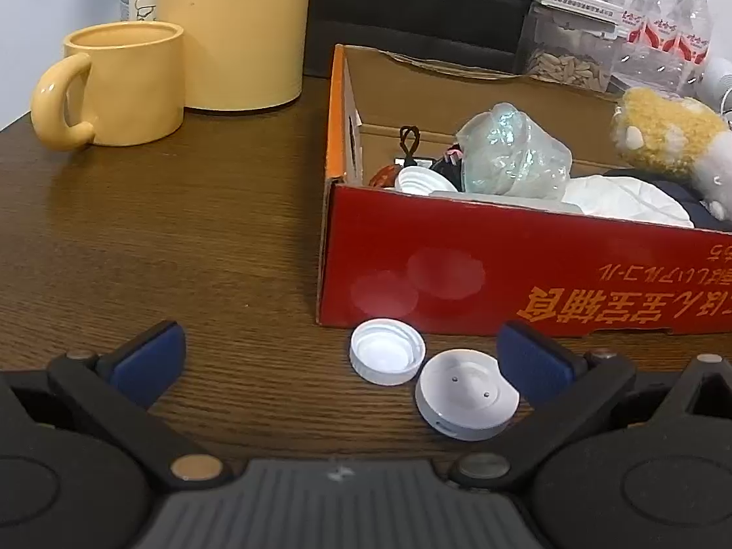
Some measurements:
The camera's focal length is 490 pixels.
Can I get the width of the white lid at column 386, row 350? 30 mm, roughly.
